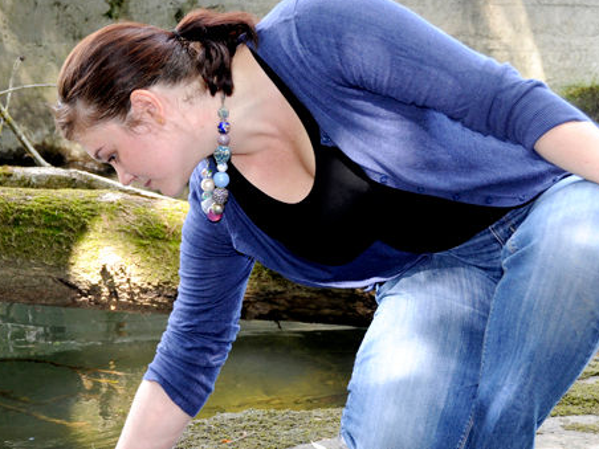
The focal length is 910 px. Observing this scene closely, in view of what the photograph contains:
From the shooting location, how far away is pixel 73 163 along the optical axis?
23.5ft

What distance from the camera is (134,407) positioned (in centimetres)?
211

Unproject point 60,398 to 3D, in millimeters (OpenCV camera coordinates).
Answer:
(-966, 702, 3599)

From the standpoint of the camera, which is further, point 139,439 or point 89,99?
point 139,439

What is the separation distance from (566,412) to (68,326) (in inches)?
122

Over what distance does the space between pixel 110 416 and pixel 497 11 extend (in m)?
5.09

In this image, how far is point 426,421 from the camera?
69.3 inches

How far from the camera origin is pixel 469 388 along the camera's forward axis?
1.84 meters

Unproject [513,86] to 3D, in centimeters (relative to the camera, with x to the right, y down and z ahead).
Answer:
(38, -24, 169)

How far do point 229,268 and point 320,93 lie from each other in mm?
495

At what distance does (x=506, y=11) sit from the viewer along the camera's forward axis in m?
7.29

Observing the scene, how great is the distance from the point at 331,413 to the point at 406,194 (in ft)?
4.03

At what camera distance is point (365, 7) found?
5.75 ft

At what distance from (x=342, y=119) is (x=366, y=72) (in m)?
0.11

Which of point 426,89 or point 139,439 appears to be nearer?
point 426,89

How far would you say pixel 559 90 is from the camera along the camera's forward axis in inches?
292

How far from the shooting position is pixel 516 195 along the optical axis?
6.07 ft

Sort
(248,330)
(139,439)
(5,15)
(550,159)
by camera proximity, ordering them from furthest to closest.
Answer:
(5,15) → (248,330) → (139,439) → (550,159)

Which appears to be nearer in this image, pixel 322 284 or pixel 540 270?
pixel 540 270

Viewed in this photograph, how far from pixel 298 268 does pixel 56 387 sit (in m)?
2.11

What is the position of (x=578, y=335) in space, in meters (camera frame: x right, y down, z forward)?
(0.50, 0.20, 1.70)

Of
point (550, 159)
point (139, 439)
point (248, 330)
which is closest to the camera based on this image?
point (550, 159)

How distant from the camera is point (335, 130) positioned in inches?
70.9
